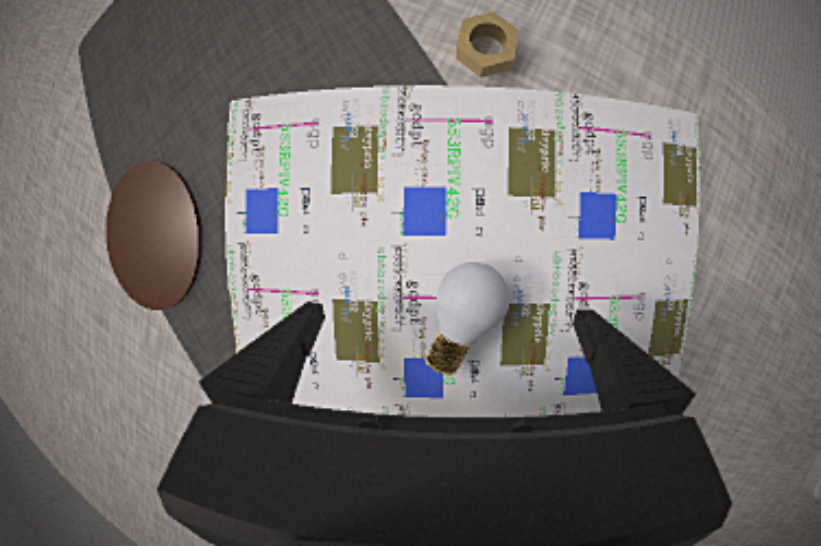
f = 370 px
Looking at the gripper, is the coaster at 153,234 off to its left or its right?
left
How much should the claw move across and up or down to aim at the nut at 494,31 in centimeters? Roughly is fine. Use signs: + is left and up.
(-2, 9)
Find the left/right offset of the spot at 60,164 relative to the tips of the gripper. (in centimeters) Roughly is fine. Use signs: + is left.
30
